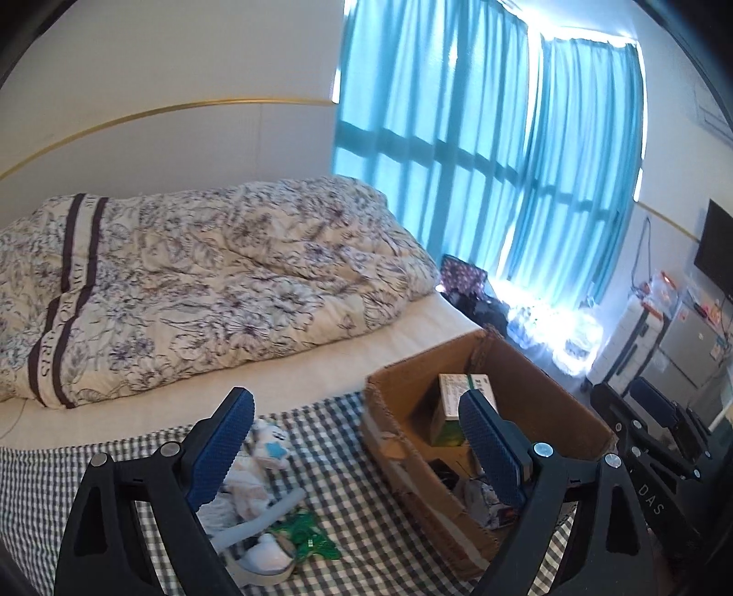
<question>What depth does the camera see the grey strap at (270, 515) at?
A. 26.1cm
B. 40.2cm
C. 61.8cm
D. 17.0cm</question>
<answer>A</answer>
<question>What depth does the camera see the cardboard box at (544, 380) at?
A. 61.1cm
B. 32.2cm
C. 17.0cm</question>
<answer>B</answer>
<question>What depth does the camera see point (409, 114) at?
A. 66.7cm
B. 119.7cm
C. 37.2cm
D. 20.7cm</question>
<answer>B</answer>
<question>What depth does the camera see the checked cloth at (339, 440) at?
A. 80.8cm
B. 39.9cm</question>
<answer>B</answer>
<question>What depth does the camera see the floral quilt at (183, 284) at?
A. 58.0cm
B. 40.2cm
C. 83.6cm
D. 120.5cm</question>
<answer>A</answer>
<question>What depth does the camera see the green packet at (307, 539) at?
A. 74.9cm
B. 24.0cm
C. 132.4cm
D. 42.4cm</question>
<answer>B</answer>
